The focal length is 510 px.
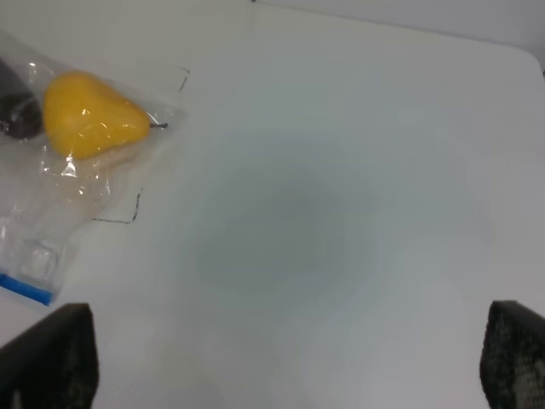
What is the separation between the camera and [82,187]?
49.1 cm

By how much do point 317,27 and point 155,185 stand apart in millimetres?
344

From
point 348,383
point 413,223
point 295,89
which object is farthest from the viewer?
point 295,89

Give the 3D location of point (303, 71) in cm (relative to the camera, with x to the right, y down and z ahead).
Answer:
(4.0, -16.7, 63.0)

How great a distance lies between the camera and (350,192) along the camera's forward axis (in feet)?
1.657

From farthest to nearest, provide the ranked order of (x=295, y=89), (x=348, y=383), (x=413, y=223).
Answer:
(x=295, y=89), (x=413, y=223), (x=348, y=383)

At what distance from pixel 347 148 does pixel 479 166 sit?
138mm

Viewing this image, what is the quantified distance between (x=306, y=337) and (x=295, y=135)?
0.237 metres

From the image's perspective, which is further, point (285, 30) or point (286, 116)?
point (285, 30)

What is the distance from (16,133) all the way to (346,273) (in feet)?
1.150

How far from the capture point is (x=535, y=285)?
44.7cm

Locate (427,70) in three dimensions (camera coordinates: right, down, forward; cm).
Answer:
(19.7, -17.2, 64.8)

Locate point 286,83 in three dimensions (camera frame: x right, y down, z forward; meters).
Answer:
(0.019, -0.147, 0.612)

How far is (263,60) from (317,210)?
247mm

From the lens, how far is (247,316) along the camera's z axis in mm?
410

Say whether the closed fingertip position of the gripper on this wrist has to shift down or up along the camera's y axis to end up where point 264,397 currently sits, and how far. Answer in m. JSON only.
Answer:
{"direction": "down", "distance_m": 0.105}

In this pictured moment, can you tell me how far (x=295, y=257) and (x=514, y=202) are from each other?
9.10 inches

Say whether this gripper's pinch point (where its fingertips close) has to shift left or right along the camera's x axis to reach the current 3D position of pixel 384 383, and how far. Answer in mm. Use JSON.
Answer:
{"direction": "right", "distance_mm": 79}

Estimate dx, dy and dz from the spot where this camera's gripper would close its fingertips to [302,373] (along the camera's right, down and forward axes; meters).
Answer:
(0.019, 0.092, 0.262)

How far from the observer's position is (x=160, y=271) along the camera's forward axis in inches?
17.06

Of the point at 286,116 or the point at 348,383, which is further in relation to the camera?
the point at 286,116

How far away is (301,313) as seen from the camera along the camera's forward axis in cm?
41.5

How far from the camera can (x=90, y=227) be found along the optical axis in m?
0.461

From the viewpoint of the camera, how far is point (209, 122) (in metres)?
0.560

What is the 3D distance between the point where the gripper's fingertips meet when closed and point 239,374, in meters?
0.276

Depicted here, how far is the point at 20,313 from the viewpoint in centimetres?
40.3
